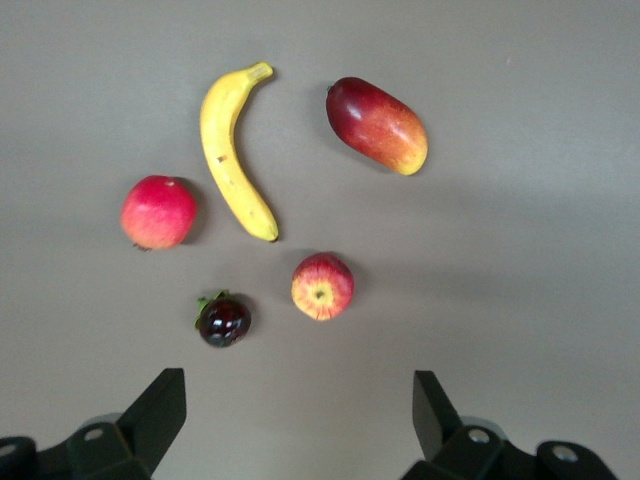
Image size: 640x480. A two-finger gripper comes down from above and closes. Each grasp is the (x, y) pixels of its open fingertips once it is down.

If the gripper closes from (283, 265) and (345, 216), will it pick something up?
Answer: No

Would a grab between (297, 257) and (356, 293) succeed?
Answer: Yes

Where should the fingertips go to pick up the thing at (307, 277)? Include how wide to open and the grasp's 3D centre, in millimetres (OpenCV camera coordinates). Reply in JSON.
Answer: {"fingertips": [[284, 277], [361, 286]], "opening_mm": 87, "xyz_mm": [0, 42, 436]}

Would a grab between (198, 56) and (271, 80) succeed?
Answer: No

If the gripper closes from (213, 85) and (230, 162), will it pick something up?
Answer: No

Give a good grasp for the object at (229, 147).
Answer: [[203, 157], [252, 156]]

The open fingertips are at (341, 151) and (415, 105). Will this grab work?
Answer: Yes

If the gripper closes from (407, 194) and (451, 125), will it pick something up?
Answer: No

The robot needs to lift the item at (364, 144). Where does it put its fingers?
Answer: [[356, 162], [397, 88]]

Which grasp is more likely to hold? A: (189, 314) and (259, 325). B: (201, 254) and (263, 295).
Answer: A

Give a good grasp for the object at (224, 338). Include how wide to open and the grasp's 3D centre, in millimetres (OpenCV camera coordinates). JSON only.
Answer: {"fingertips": [[192, 297], [253, 336]], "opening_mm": 86, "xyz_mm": [-119, 88, 464]}

